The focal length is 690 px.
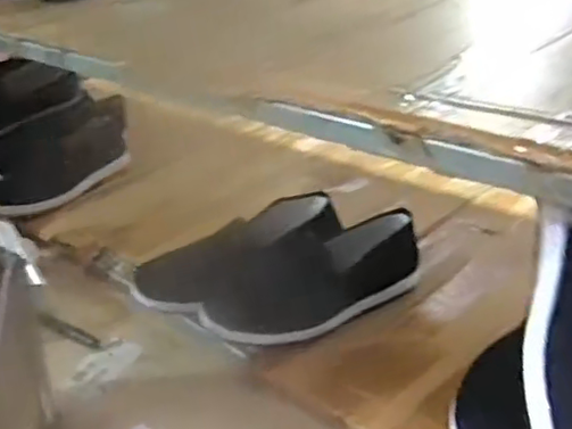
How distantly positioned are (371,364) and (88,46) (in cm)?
66.8

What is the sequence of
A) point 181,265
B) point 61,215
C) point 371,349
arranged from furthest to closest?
point 61,215
point 181,265
point 371,349

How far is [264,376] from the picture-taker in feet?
2.241

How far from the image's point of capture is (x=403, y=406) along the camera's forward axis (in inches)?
24.97

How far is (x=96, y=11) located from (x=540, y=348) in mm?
883

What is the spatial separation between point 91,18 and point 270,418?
0.700m

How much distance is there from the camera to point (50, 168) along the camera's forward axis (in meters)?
1.236

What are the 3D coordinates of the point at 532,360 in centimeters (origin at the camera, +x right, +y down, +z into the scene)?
(12.7, 7.6, 38.5)

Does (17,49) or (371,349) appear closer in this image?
(371,349)

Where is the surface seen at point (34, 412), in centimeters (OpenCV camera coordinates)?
(-22.4, 17.6, 59.3)

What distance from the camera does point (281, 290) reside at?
0.779 meters

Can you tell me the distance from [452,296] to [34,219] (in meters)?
0.588

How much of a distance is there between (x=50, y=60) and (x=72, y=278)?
0.942ft

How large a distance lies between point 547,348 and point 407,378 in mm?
278

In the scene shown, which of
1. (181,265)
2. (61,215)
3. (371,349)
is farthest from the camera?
(61,215)

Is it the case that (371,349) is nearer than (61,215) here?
Yes

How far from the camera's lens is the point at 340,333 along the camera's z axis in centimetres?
71.7

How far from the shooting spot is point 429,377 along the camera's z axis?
0.650 m

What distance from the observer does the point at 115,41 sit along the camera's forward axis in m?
1.073

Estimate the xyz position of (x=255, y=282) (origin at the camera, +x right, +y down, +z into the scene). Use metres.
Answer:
(-0.037, 0.077, 0.781)

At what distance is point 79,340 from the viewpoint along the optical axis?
28.99 inches

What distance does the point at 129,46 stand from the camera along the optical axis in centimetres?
108.3

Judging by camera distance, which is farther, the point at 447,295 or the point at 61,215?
the point at 61,215
